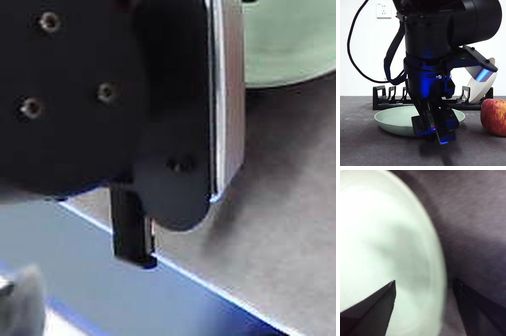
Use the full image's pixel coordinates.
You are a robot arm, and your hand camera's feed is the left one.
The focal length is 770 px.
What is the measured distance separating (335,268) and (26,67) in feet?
0.659

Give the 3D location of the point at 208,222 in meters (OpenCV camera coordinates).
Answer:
(0.021, 0.028, 0.394)

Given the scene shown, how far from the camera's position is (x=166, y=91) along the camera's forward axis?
24.4 cm

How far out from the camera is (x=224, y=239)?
15.24 inches

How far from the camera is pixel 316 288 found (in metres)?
0.354

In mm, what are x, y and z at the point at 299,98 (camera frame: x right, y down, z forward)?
(66, -36, 387)

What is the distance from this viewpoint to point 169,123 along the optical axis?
0.812ft

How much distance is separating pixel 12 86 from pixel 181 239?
212 mm

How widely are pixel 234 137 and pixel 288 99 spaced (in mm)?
146

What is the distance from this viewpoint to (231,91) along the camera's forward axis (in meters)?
0.244

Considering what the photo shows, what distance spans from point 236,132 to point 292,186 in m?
0.130

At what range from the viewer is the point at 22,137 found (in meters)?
0.201

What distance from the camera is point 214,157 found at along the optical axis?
0.246 metres

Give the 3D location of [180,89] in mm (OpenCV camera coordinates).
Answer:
(4, -24, 242)

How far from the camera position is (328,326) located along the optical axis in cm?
34.6

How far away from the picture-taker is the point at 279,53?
40.0cm
